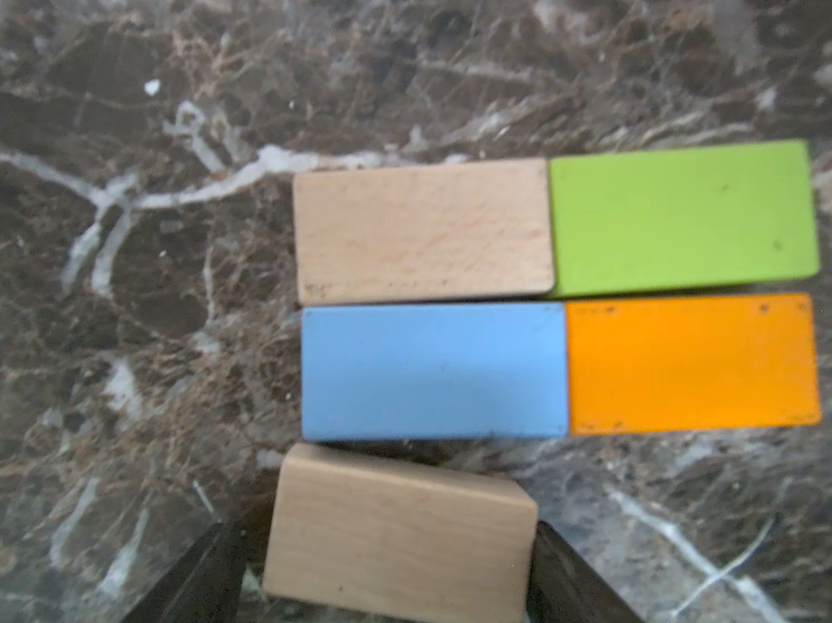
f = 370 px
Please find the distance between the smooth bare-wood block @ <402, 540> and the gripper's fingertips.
1.5 cm
